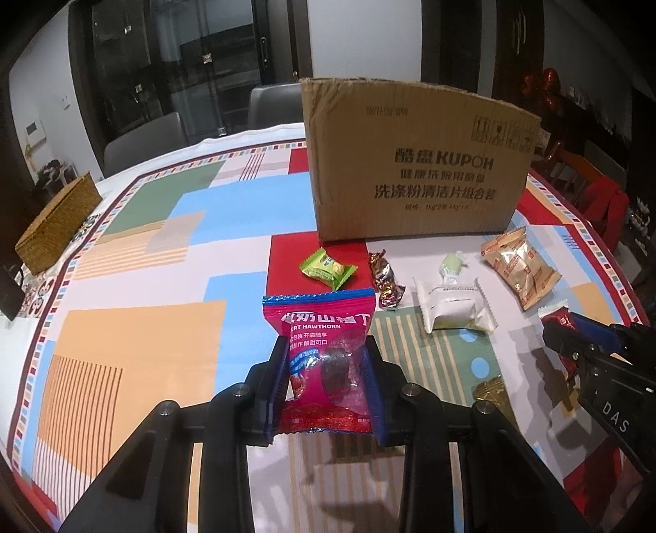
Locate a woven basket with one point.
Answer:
(57, 224)

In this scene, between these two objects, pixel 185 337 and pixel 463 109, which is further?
pixel 185 337

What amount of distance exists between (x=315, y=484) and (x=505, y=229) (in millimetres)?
320

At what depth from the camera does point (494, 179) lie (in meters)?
0.193

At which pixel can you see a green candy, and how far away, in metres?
(329,267), 0.213 metres

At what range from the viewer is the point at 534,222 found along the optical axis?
0.883ft

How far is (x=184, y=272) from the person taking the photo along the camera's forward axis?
238 mm

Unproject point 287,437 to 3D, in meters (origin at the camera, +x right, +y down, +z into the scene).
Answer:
(-0.024, 0.102, 0.138)

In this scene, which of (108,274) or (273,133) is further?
(273,133)

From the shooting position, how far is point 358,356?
0.332 ft

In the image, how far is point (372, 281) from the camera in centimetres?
21.7

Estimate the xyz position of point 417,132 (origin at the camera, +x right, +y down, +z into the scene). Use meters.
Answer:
(0.072, -0.115, 0.164)

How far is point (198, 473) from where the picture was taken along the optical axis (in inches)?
4.59

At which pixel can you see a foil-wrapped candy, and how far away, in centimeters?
(385,279), 19.9 centimeters

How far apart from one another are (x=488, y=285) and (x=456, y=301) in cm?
7.5

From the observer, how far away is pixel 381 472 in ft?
0.390

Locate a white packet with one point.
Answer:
(452, 304)

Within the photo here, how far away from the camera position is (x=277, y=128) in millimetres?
567

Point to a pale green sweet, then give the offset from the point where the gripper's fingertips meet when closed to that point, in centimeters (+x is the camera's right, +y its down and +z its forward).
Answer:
[450,262], offset (11.7, -5.0, 8.3)

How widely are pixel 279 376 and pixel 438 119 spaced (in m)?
0.204

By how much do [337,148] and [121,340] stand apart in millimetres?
266

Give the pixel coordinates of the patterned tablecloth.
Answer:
[135,328]

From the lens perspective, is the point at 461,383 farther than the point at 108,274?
No
